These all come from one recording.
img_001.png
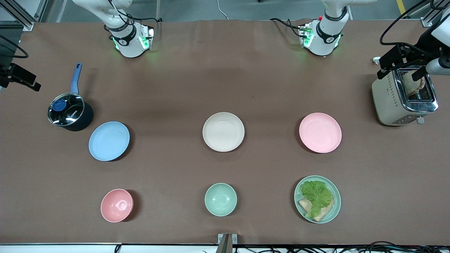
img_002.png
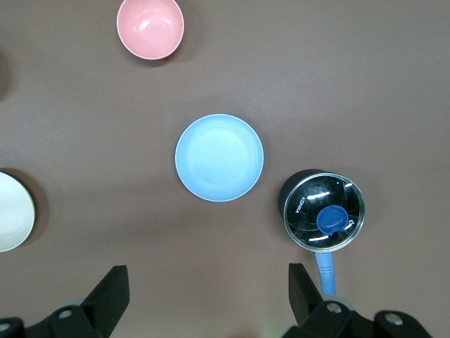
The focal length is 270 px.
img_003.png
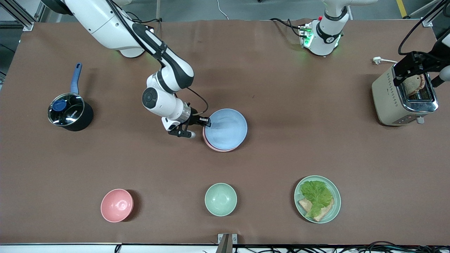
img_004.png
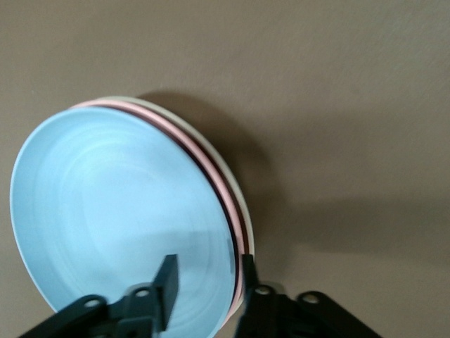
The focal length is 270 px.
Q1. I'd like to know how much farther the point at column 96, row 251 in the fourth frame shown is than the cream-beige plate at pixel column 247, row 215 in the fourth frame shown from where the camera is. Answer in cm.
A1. 6.0 cm

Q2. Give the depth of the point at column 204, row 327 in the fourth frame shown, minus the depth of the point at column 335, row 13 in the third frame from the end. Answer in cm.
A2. -40.2 cm

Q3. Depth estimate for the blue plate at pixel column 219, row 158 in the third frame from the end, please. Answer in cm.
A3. 63.0 cm

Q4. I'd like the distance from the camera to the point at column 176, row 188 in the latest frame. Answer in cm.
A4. 18.6 cm

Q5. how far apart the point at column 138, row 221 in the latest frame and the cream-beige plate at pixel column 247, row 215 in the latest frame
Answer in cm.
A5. 9.0 cm

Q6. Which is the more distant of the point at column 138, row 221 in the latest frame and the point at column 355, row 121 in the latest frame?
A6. the point at column 138, row 221 in the latest frame

